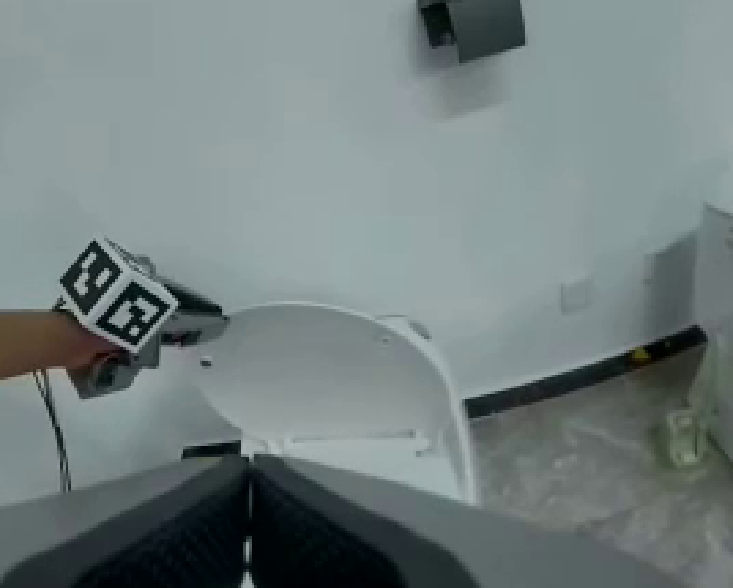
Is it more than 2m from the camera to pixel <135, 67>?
no
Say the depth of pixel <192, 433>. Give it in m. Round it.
1.24
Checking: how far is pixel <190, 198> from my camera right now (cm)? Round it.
83
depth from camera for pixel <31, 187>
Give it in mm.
754
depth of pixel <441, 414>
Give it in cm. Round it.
71
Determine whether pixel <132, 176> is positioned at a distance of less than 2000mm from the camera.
yes
